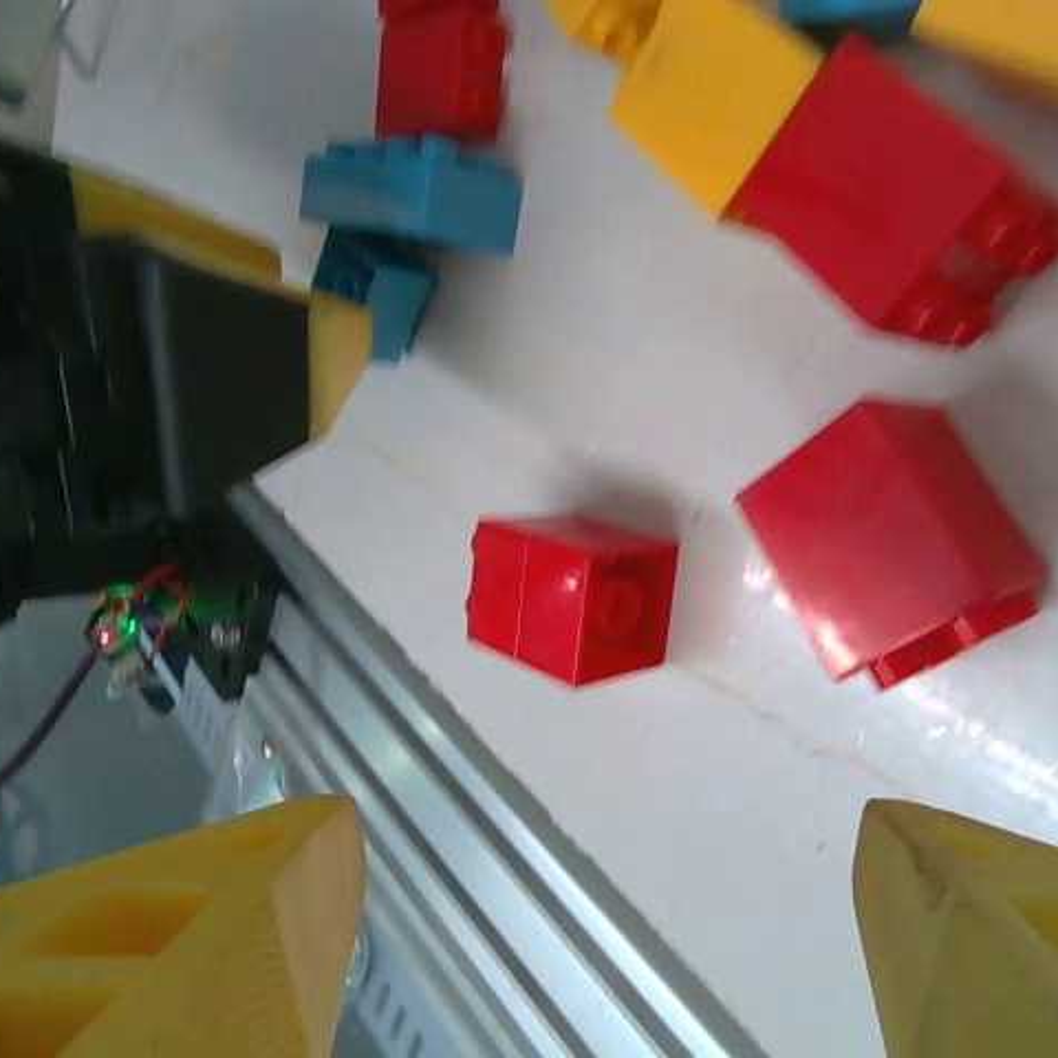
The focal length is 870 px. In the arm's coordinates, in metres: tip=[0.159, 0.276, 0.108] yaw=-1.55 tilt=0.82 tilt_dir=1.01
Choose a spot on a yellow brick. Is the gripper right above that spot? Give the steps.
Yellow brick: at (717, 78)
Where the gripper would land: (947, 685)
Offset right in the picture ≈ -0.032 m
Offset up in the picture ≈ 0.113 m
Picture right, in the arm's axes = (cos(yaw), sin(yaw)) = (cos(-1.55), sin(-1.55)) = (0.021, -1.000)
Picture up, in the arm's axes = (-sin(yaw), cos(yaw)) = (1.000, 0.021)
Move = offset right * picture right + offset up * picture up = -0.032 * (0.021, -1.000) + 0.113 * (1.000, 0.021) = (0.112, 0.034) m
Goal = tip + move = (0.159, 0.276) + (0.112, 0.034) = (0.271, 0.310) m
Length of the move = sqrt(0.112^2 + 0.034^2) = 0.117 m
Lined up (within 0.02 m)? 0.117 >= 0.02, so no
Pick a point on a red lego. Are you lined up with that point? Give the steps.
Red lego: at (898, 552)
Where the gripper would land: (947, 685)
Offset right in the picture ≈ 0.004 m
Offset up in the picture ≈ 0.028 m
Picture right, in the arm's axes = (cos(yaw), sin(yaw)) = (cos(-1.55), sin(-1.55)) = (0.021, -1.000)
Picture up, in the arm's axes = (-sin(yaw), cos(yaw)) = (1.000, 0.021)
Move = offset right * picture right + offset up * picture up = 0.004 * (0.021, -1.000) + 0.028 * (1.000, 0.021) = (0.028, -0.003) m
Goal = tip + move = (0.159, 0.276) + (0.028, -0.003) = (0.187, 0.273) m
Length of the move = sqrt(0.028^2 + (-0.003)^2) = 0.028 m
Lined up (within 0.02 m)? 0.028 >= 0.02, so no
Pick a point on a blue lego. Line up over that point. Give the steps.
Blue lego: at (408, 188)
Where the gripper would land: (947, 685)
Offset right in the picture ≈ -0.128 m
Offset up in the picture ≈ 0.114 m
Picture right, in the arm's axes = (cos(yaw), sin(yaw)) = (cos(-1.55), sin(-1.55)) = (0.021, -1.000)
Picture up, in the arm's axes = (-sin(yaw), cos(yaw)) = (1.000, 0.021)
Move = offset right * picture right + offset up * picture up = -0.128 * (0.021, -1.000) + 0.114 * (1.000, 0.021) = (0.111, 0.130) m
Goal = tip + move = (0.159, 0.276) + (0.111, 0.130) = (0.270, 0.406) m
Length of the move = sqrt(0.111^2 + 0.130^2) = 0.171 m
Lined up before moving (within 0.02 m)? 0.171 >= 0.02, so no
